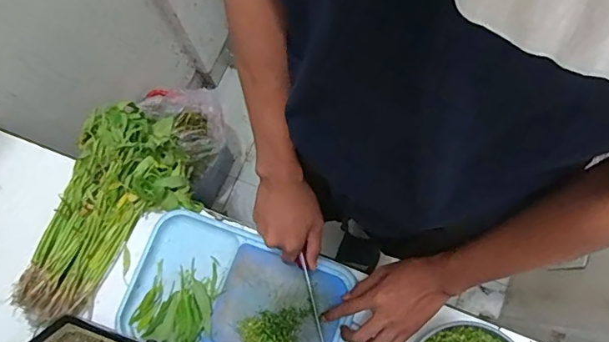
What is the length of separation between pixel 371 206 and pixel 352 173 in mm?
48

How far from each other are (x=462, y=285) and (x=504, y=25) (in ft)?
1.261

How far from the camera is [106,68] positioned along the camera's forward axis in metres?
1.119

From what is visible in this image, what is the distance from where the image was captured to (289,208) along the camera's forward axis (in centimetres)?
57.6

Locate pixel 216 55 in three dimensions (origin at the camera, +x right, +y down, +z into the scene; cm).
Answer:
(-27.1, -35.7, 150.4)

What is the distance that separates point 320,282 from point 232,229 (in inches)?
5.79

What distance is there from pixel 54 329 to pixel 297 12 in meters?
0.499

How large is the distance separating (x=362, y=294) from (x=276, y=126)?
0.804ft

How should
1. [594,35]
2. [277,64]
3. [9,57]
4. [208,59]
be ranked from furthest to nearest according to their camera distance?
[208,59]
[9,57]
[277,64]
[594,35]

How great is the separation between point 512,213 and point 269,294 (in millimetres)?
336

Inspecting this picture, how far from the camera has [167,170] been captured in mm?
730

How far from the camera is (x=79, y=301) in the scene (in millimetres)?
660

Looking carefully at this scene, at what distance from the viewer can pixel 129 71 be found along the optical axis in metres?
1.189

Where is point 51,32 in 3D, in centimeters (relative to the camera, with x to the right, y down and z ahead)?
(-49.1, -26.8, 95.8)

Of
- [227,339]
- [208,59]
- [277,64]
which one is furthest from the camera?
[208,59]

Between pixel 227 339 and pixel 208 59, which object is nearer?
pixel 227 339

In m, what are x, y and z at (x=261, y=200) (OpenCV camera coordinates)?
(-0.054, 0.038, 0.605)

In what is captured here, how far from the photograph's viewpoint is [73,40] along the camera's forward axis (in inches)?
40.05

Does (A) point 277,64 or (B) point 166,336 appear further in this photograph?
(B) point 166,336

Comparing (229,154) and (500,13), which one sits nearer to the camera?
(500,13)

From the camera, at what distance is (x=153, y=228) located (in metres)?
0.704

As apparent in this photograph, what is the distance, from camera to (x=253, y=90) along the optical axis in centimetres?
50.5

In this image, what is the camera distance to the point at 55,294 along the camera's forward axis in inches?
25.63
